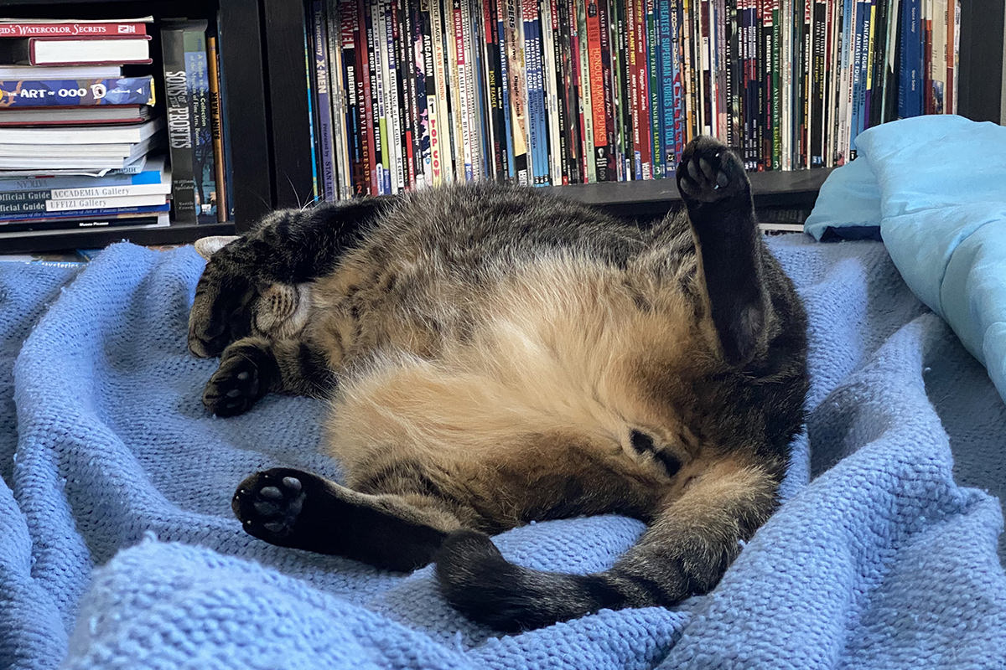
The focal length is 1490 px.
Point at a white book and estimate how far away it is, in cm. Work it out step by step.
Location: (112, 191)
Edges: (49, 195), (170, 187)
Size in pixels = √((170 − 49)² + (195 − 187)²) = 121 px
True size ≈ 14.2 cm
Distance from the camera = focal length × true size ÷ size in pixels = 1490 × 14.2 ÷ 121 = 174.9 cm
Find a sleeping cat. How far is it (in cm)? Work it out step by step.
Location: (515, 383)
Edges: (193, 348), (801, 399)
Size in pixels = √((801 − 193)² + (399 − 348)²) = 610 px
True size ≈ 46.3 cm
Distance from the camera = focal length × true size ÷ size in pixels = 1490 × 46.3 ÷ 610 = 113.1 cm
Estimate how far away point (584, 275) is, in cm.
121.1
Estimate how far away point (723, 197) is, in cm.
112.2
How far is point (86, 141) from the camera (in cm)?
171.0
